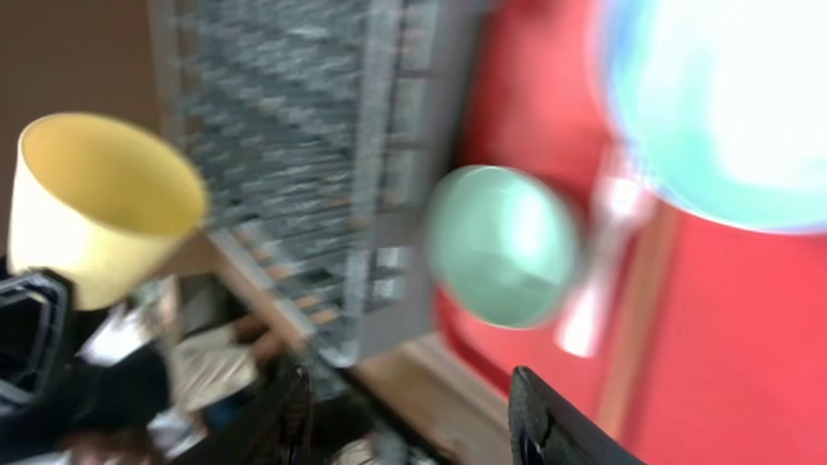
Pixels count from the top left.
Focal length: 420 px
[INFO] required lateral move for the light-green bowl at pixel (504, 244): Right.
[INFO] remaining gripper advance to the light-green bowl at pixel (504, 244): 24 centimetres.
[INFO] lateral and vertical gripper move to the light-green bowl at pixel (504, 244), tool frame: Right by 8 centimetres, down by 8 centimetres.
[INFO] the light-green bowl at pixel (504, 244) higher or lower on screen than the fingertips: Higher.
